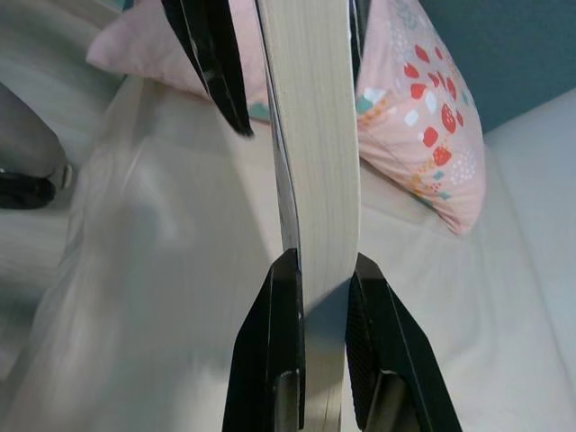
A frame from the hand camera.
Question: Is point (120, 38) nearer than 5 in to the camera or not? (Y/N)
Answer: N

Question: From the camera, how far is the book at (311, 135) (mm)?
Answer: 73 mm

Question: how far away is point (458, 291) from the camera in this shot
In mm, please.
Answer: 550 mm

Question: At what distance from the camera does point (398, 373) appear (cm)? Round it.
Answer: 7 cm

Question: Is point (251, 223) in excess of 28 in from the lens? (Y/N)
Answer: N

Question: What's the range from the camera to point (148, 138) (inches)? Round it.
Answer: 14 in

